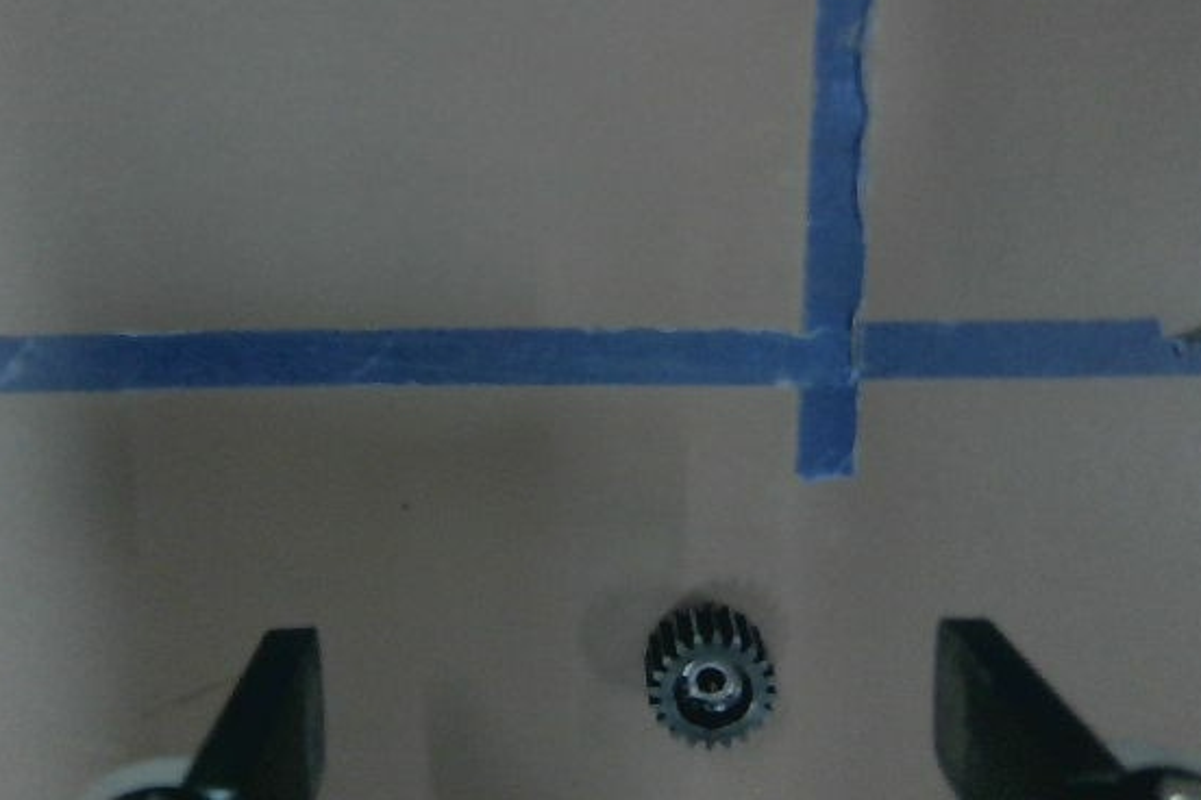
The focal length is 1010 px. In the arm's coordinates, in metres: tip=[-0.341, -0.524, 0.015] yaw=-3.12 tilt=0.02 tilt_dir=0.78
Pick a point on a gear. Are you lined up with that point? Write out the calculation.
Gear: pixel (712, 679)
Spot straight below the gripper: (615, 594)
Gap right in the image ≈ 0.016 m
Gap up in the image ≈ -0.013 m
Image right, in the arm's axes = (cos(yaw), sin(yaw)) = (cos(-3.12), sin(-3.12)) = (-1.000, -0.022)
Image up, in the arm's axes = (-sin(yaw), cos(yaw)) = (0.022, -1.000)
Move = gap right × image right + gap up × image up = 0.016 × (-1.000, -0.022) + (-0.013) × (0.022, -1.000) = (-0.016, 0.013) m
Target = tip + move = (-0.341, -0.524) + (-0.016, 0.013) = (-0.357, -0.511) m
Distance to move = √((-0.016)² + 0.013²) = 0.021 m
Lined up (within 0.02 m)? 0.021 ≥ 0.02, so no
